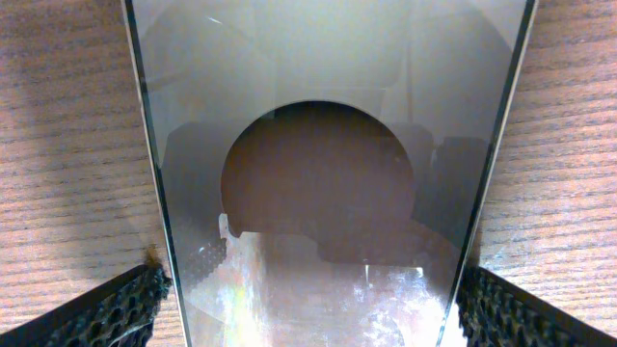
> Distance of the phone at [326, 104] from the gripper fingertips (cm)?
5.5 centimetres.
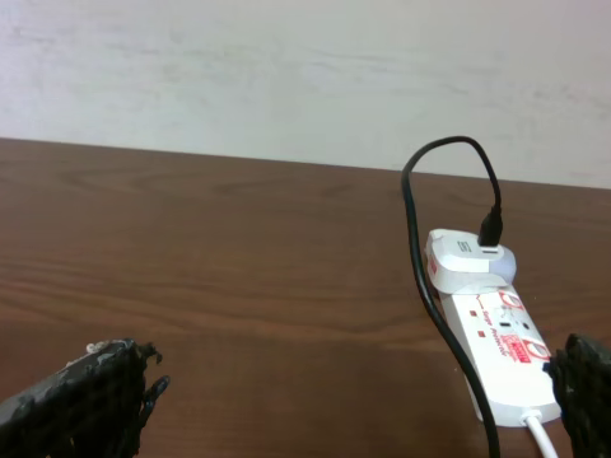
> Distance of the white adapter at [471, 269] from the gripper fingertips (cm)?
26.8 centimetres.
